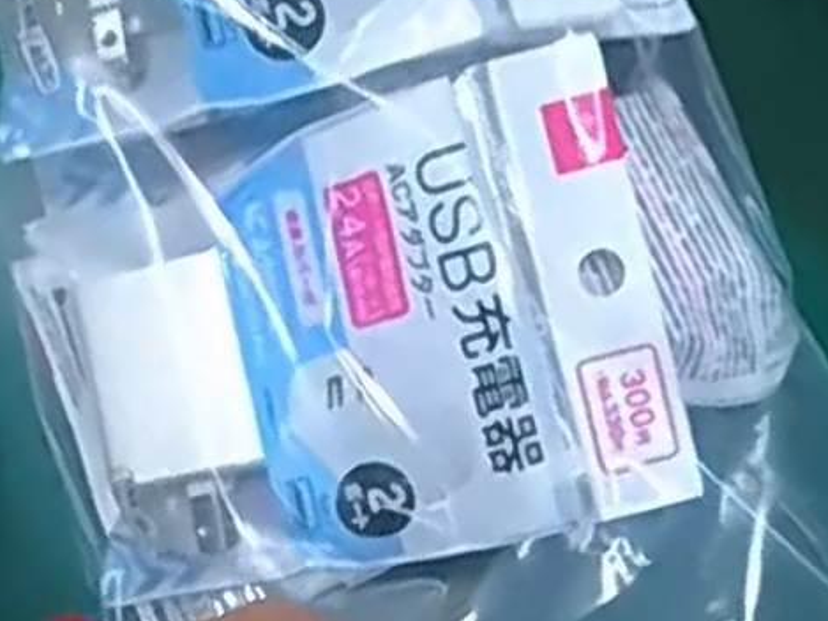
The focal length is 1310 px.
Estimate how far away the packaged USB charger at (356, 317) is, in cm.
28.0
